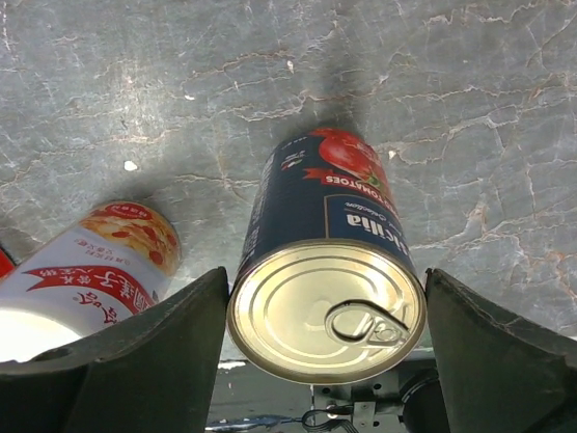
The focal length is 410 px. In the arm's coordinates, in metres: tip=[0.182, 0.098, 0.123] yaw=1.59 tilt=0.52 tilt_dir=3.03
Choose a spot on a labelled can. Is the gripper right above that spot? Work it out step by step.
Labelled can: pixel (328, 308)
Going straight down, the gripper lands at: (327, 283)
Offset right in the picture ≈ 0.000 m
Offset up in the picture ≈ -0.004 m
Picture right, in the arm's axes = (cos(yaw), sin(yaw)) = (cos(1.59), sin(1.59)) = (-0.019, 1.000)
Picture up, in the arm's axes = (-sin(yaw), cos(yaw)) = (-1.000, -0.019)
Move = offset right × picture right + offset up × picture up = 0.000 × (-0.019, 1.000) + (-0.004) × (-1.000, -0.019) = (0.004, 0.000) m
New position = tip + move = (0.182, 0.098) + (0.004, 0.000) = (0.186, 0.098) m
Distance to move = √(0.004² + 0.000²) = 0.004 m
Lined up (within 0.02 m)? 0.004 < 0.02, so yes
